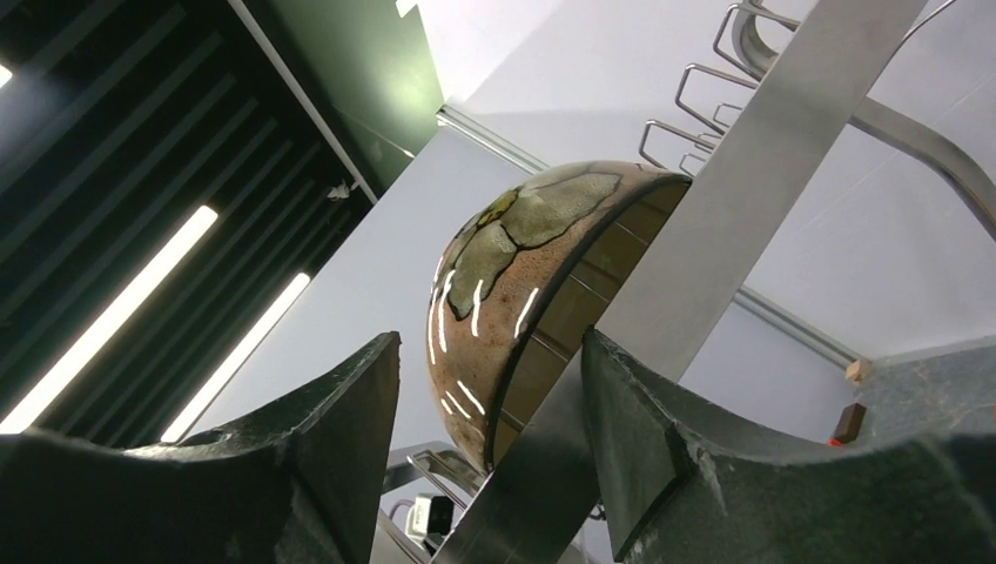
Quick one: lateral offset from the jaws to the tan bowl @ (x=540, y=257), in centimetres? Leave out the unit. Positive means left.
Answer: -1.4
